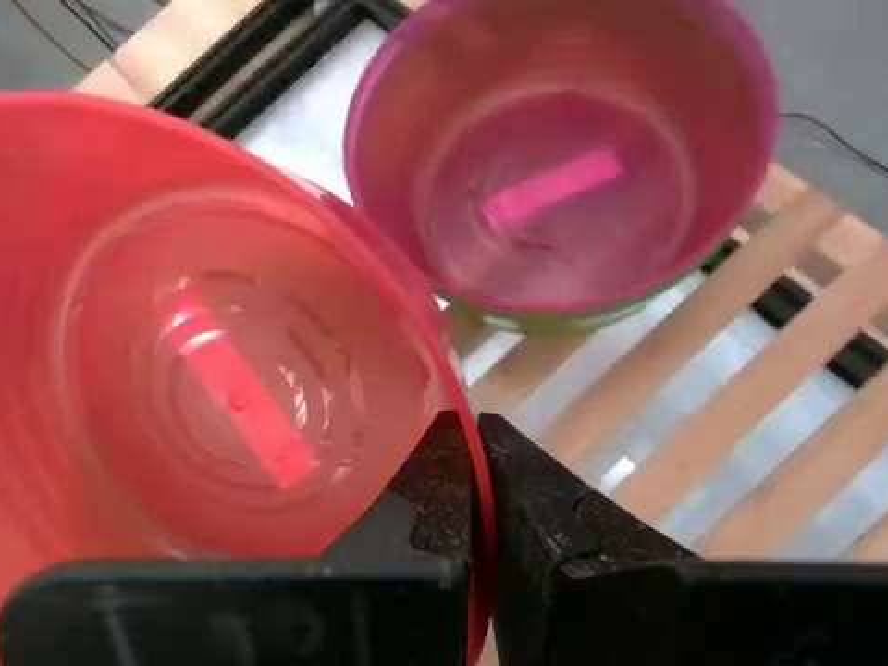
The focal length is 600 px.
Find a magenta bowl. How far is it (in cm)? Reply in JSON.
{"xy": [568, 158], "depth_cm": 21.1}
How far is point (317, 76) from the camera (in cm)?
49.5
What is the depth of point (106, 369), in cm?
15.0
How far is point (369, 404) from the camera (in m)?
0.141
